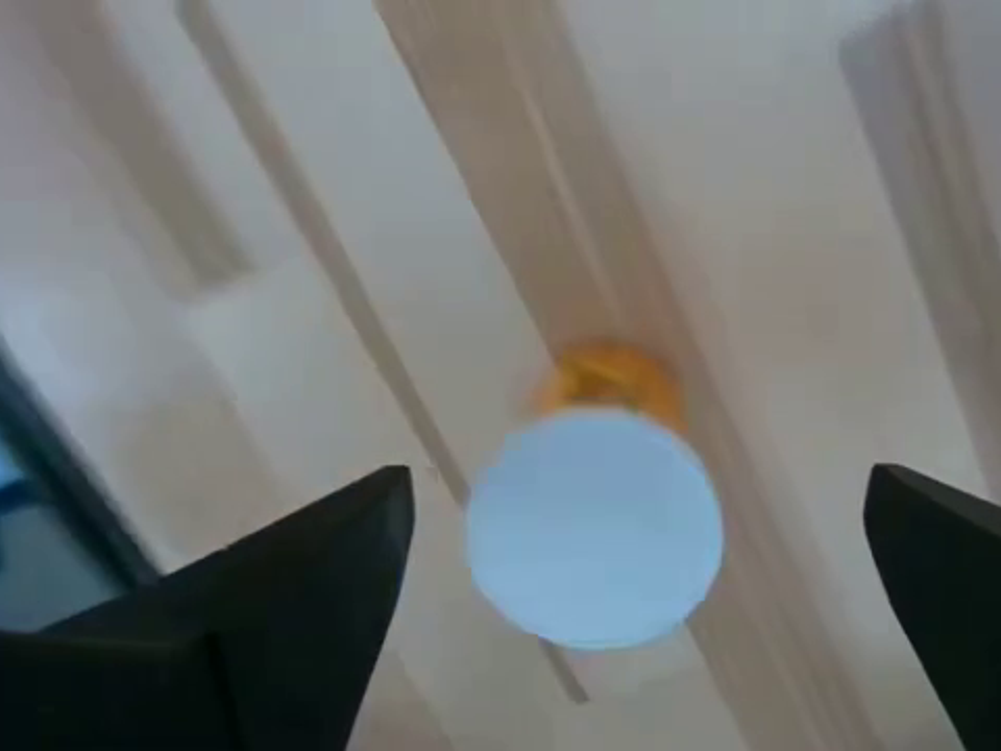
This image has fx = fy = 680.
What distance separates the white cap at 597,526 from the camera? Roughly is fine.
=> 5 inches.
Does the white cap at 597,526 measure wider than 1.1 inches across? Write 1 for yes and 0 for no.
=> 1
